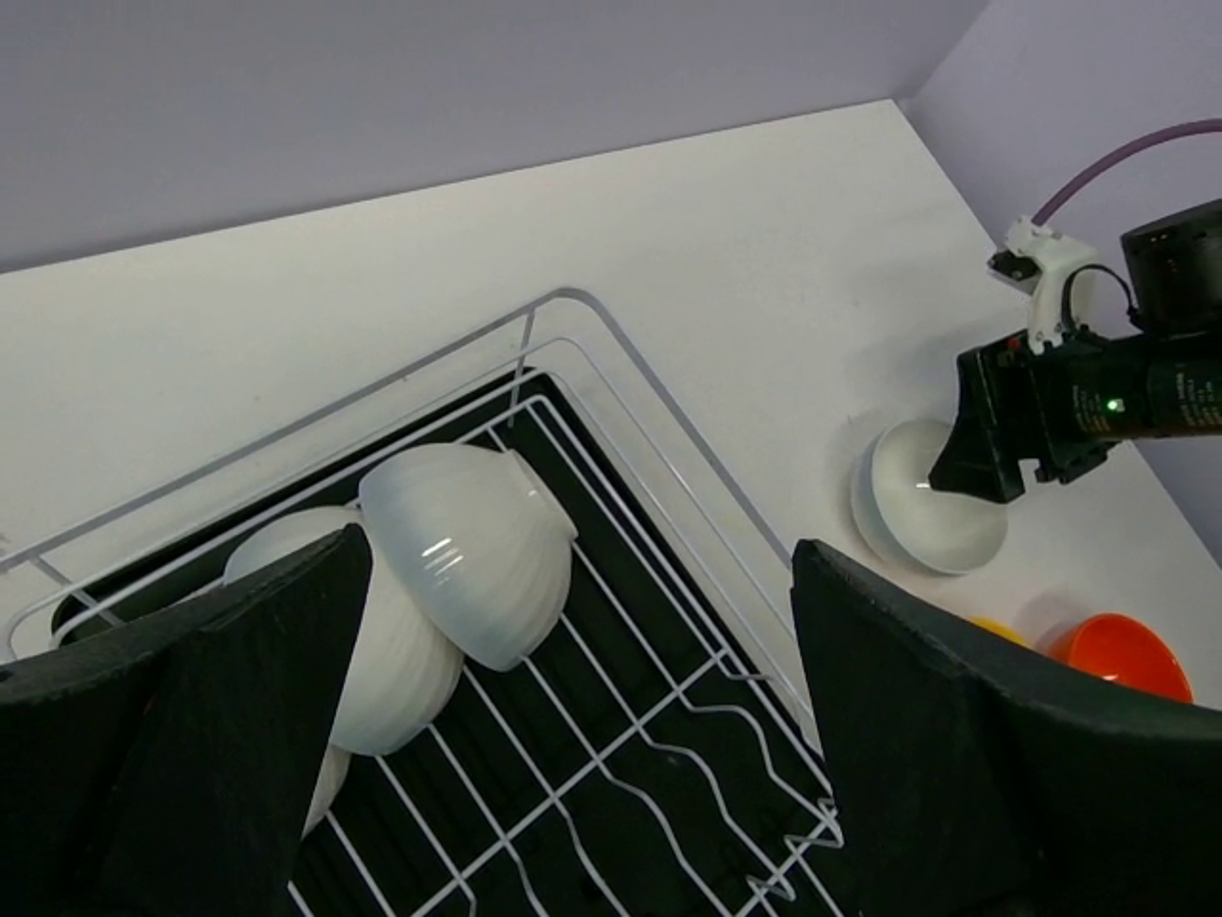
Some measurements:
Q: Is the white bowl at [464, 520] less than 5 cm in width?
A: No.
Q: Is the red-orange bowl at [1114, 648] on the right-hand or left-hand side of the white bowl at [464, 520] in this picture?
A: Right.
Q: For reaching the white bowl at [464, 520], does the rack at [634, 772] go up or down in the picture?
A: Up.
